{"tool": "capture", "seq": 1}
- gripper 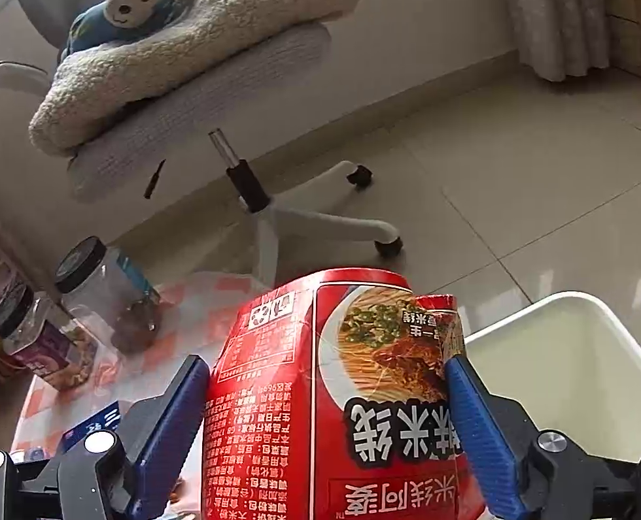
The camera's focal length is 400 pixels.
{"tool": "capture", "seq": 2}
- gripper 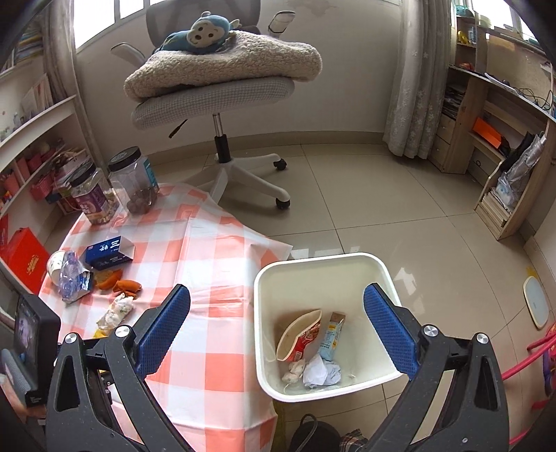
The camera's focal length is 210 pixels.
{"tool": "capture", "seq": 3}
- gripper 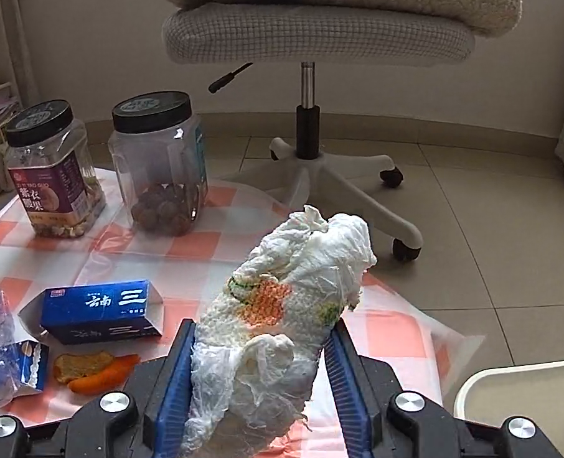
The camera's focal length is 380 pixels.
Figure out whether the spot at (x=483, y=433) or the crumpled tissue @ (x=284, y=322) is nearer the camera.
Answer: spot at (x=483, y=433)
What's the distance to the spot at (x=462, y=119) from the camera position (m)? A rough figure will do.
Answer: 1.24
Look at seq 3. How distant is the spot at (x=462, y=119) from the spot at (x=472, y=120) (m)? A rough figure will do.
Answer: 0.04
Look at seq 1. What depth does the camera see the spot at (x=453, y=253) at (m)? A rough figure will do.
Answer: 0.79
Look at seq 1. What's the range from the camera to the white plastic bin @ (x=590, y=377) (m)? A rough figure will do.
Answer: 0.34
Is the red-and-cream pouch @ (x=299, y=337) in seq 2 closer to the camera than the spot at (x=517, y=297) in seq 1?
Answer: yes
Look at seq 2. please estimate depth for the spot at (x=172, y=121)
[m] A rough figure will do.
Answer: 0.46
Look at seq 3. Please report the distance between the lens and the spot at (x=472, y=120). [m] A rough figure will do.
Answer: 1.24
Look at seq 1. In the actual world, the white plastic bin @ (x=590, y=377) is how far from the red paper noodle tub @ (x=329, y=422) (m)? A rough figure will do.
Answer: 0.39
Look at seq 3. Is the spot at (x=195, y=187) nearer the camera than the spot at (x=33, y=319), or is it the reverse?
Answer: spot at (x=33, y=319)
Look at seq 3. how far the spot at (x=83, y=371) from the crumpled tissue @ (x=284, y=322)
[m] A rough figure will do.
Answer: 0.29
